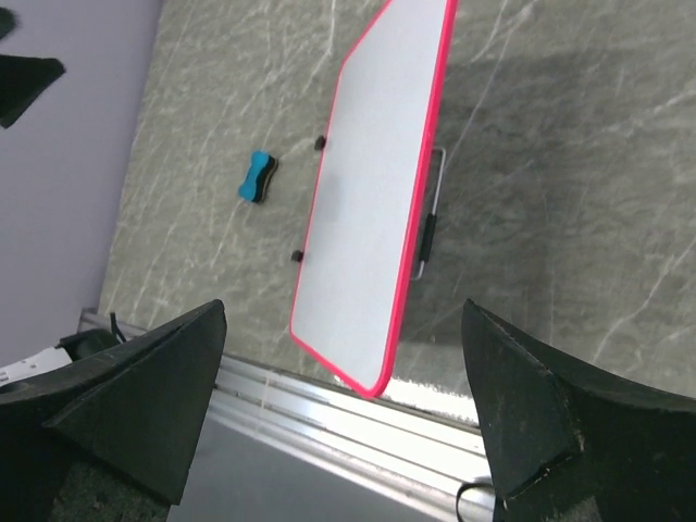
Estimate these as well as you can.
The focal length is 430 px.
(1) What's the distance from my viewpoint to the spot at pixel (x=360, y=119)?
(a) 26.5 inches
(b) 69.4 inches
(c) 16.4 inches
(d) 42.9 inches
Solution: c
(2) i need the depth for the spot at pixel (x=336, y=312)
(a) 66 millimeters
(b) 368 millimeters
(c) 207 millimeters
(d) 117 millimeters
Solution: b
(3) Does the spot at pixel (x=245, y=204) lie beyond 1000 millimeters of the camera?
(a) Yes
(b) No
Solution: b
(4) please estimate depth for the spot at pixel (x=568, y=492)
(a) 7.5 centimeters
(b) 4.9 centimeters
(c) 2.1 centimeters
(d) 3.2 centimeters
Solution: a
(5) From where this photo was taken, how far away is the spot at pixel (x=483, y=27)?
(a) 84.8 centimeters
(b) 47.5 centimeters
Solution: b
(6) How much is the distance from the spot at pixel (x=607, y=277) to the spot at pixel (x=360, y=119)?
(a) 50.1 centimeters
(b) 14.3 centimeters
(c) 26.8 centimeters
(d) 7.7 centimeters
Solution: c
